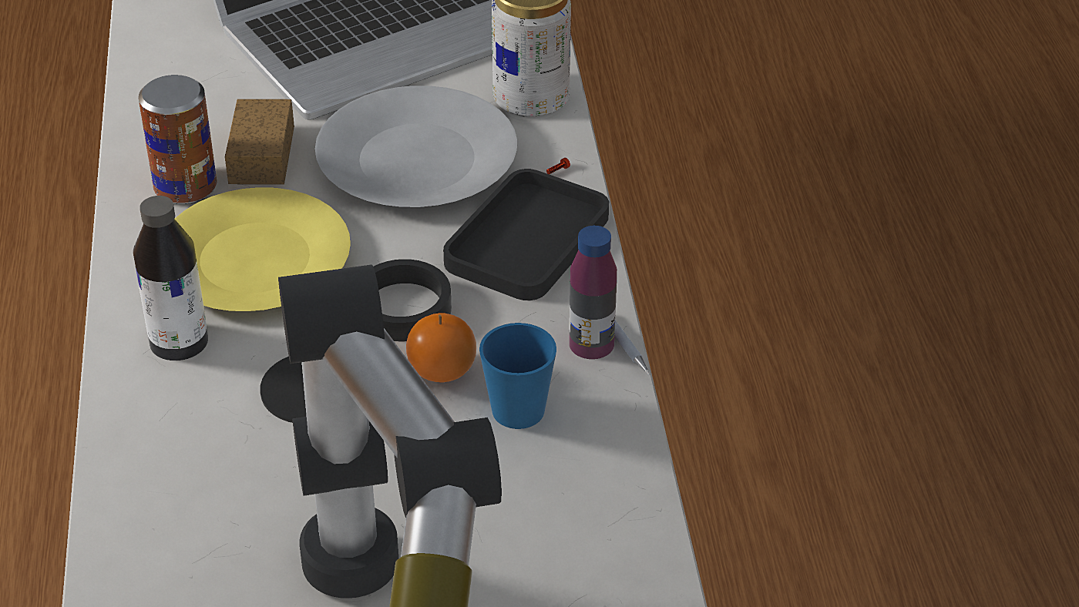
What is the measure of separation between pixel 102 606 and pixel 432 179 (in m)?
0.622

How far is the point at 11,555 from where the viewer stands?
8.603 feet

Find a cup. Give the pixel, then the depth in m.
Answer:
(518,372), 1.767 m

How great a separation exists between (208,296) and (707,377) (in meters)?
1.178

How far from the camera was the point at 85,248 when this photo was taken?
3.109 metres

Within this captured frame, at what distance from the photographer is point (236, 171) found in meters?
2.003

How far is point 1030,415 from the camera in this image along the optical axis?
2.828 metres

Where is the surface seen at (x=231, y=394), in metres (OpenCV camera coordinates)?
(-0.285, 0.084, 1.780)

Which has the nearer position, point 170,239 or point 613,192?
point 170,239

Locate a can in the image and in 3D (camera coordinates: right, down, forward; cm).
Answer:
(178, 139), at (-36.3, -16.5, 193.1)

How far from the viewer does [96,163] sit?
10.753 feet

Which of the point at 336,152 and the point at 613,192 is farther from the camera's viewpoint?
the point at 613,192

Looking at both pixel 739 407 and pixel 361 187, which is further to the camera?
pixel 739 407

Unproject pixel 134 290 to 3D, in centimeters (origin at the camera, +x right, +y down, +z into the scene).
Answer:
(-39.8, -1.3, 188.9)

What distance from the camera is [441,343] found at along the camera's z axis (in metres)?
1.752

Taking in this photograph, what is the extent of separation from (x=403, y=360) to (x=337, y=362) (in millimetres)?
46

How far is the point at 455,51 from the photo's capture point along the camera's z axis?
7.153 ft

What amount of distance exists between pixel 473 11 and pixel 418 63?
0.122m

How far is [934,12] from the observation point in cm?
363.4
